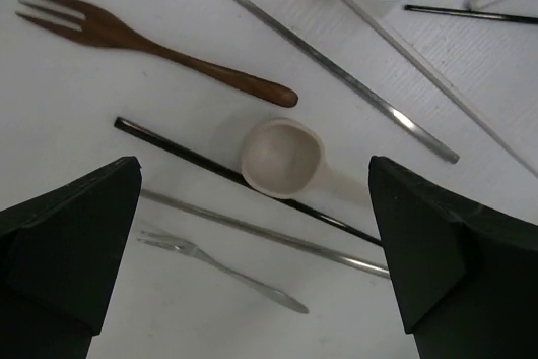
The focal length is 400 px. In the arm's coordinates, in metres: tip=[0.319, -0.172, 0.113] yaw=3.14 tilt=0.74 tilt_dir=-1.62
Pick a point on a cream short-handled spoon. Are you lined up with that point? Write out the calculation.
Cream short-handled spoon: at (283, 157)
Going straight down, the gripper lands at: (251, 123)
Offset right in the picture: about 0.020 m
Offset up in the picture: about -0.021 m
Picture right, in the arm's axes = (cos(yaw), sin(yaw)) = (cos(3.14), sin(3.14)) = (-1.000, 0.002)
Picture up, in the arm's axes = (-sin(yaw), cos(yaw)) = (-0.002, -1.000)
Move = offset right * picture right + offset up * picture up = 0.020 * (-1.000, 0.002) + (-0.021) * (-0.002, -1.000) = (-0.020, 0.021) m
Target = tip + move = (0.319, -0.172) + (-0.020, 0.021) = (0.299, -0.151) m
Distance to move = sqrt((-0.020)^2 + 0.021^2) = 0.029 m
Lined up (within 0.02 m)? 0.029 >= 0.02, so no
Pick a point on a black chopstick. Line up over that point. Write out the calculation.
Black chopstick: at (172, 146)
Going straight down, the gripper lands at: (251, 123)
Offset right in the picture: about -0.049 m
Offset up in the picture: about -0.013 m
Picture right, in the arm's axes = (cos(yaw), sin(yaw)) = (cos(3.14), sin(3.14)) = (-1.000, 0.002)
Picture up, in the arm's axes = (-sin(yaw), cos(yaw)) = (-0.002, -1.000)
Move = offset right * picture right + offset up * picture up = -0.049 * (-1.000, 0.002) + (-0.013) * (-0.002, -1.000) = (0.049, 0.013) m
Target = tip + move = (0.319, -0.172) + (0.049, 0.013) = (0.368, -0.159) m
Distance to move = sqrt(0.049^2 + 0.013^2) = 0.051 m
Lined up before moving (within 0.02 m)? 0.051 >= 0.02, so no
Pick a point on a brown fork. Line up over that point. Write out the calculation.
Brown fork: at (143, 45)
Going straight down, the gripper lands at: (251, 123)
Offset right in the picture: about -0.062 m
Offset up in the picture: about 0.048 m
Picture right, in the arm's axes = (cos(yaw), sin(yaw)) = (cos(3.14), sin(3.14)) = (-1.000, 0.002)
Picture up, in the arm's axes = (-sin(yaw), cos(yaw)) = (-0.002, -1.000)
Move = offset right * picture right + offset up * picture up = -0.062 * (-1.000, 0.002) + 0.048 * (-0.002, -1.000) = (0.062, -0.048) m
Target = tip + move = (0.319, -0.172) + (0.062, -0.048) = (0.381, -0.220) m
Distance to move = sqrt(0.062^2 + (-0.048)^2) = 0.078 m
Lined up before moving (within 0.02 m)? 0.078 >= 0.02, so no
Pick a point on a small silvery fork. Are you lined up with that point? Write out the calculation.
Small silvery fork: at (222, 263)
Going straight down, the gripper lands at: (251, 123)
Offset right in the picture: about -0.020 m
Offset up in the picture: about -0.096 m
Picture right, in the arm's axes = (cos(yaw), sin(yaw)) = (cos(3.14), sin(3.14)) = (-1.000, 0.002)
Picture up, in the arm's axes = (-sin(yaw), cos(yaw)) = (-0.002, -1.000)
Move = offset right * picture right + offset up * picture up = -0.020 * (-1.000, 0.002) + (-0.096) * (-0.002, -1.000) = (0.020, 0.096) m
Target = tip + move = (0.319, -0.172) + (0.020, 0.096) = (0.339, -0.076) m
Distance to move = sqrt(0.020^2 + 0.096^2) = 0.098 m
Lined up (within 0.02 m)? 0.098 >= 0.02, so no
